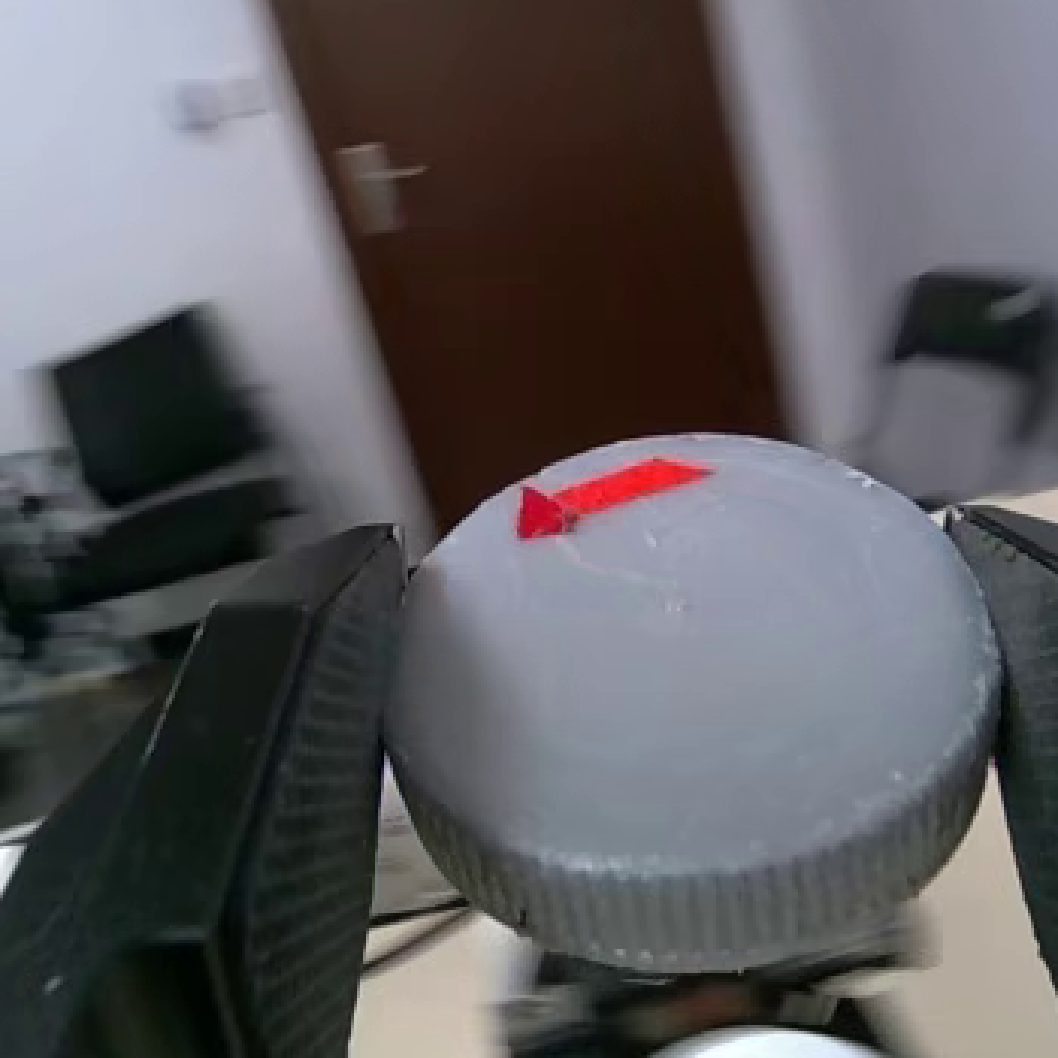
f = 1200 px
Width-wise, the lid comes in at 0.045 m.
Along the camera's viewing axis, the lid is 0.088 m out.
